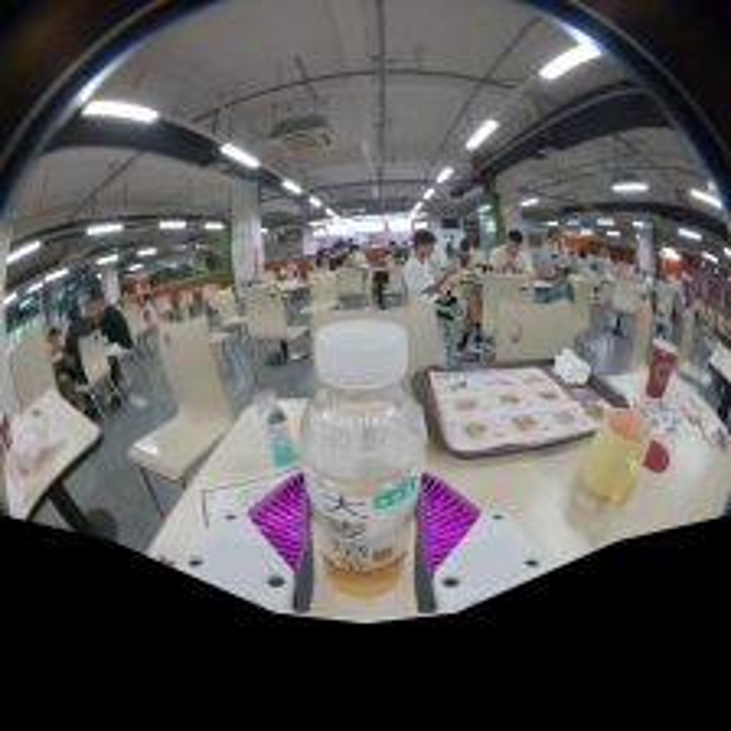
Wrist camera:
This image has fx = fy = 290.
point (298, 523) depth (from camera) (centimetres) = 10
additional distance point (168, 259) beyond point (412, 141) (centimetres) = 165
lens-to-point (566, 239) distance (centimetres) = 600
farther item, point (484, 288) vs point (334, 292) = point (334, 292)
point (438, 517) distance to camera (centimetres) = 10
